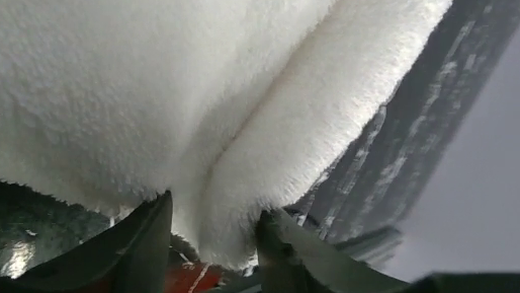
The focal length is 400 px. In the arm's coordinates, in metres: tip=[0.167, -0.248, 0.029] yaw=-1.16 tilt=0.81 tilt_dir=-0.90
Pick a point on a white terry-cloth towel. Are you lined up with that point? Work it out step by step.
White terry-cloth towel: at (104, 59)
Spot straight below the gripper: (209, 206)
Offset right in the image ≈ -0.021 m
Offset up in the image ≈ 0.059 m
Image right, in the arm's axes = (cos(yaw), sin(yaw)) = (cos(-1.16), sin(-1.16)) = (0.399, -0.917)
Image up, in the arm's axes = (-sin(yaw), cos(yaw)) = (0.917, 0.399)
Move = offset right * image right + offset up * image up = -0.021 * (0.399, -0.917) + 0.059 * (0.917, 0.399) = (0.046, 0.043) m
Target = tip + move = (0.167, -0.248) + (0.046, 0.043) = (0.213, -0.205) m
Distance to move = sqrt(0.046^2 + 0.043^2) = 0.063 m
Lined up (within 0.02 m)? 0.063 >= 0.02, so no
